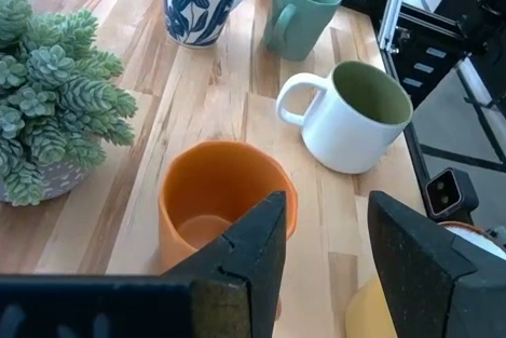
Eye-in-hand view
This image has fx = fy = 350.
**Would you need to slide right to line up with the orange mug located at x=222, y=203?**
no

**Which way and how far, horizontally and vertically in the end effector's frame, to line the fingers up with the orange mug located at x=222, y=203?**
Aligning the claw with the orange mug located at x=222, y=203 in the tool frame takes 7.5 cm to the left and 8.9 cm down.

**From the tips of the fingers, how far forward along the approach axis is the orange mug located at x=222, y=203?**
Ignoring sideways offset, the orange mug located at x=222, y=203 is ahead of the fingertips along the tool axis by 16.2 cm.

